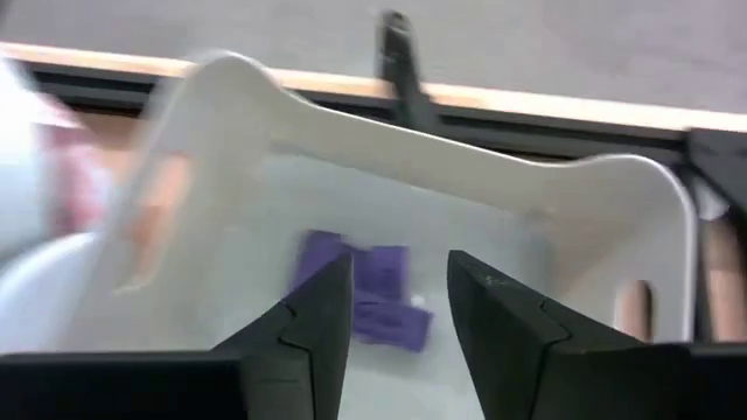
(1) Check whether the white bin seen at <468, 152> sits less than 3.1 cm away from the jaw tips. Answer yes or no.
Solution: no
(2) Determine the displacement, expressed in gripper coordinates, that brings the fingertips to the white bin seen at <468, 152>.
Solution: 3.1 cm right, 2.0 cm up and 6.6 cm forward
